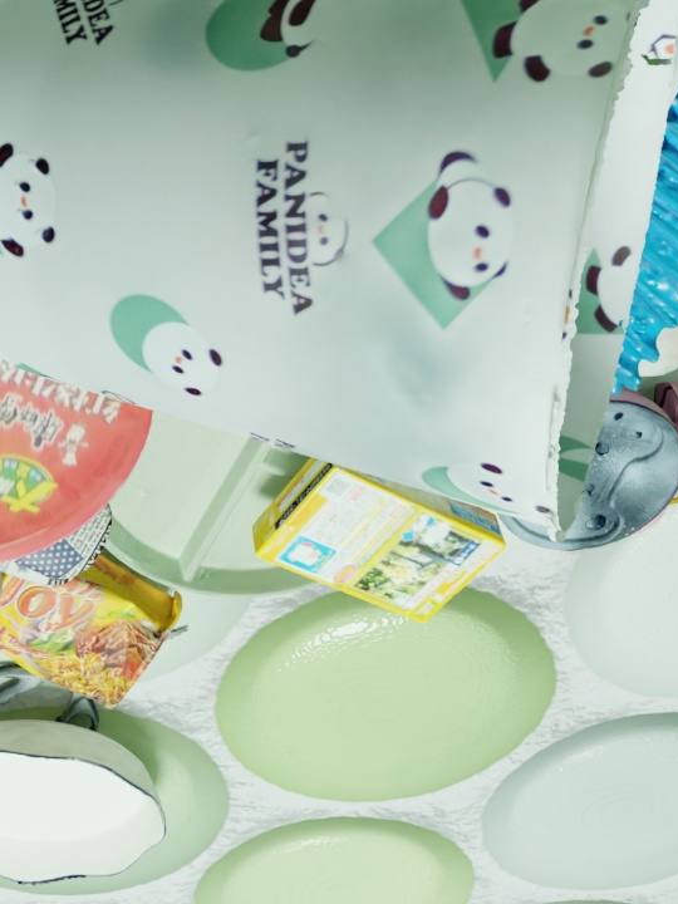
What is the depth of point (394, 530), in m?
0.717
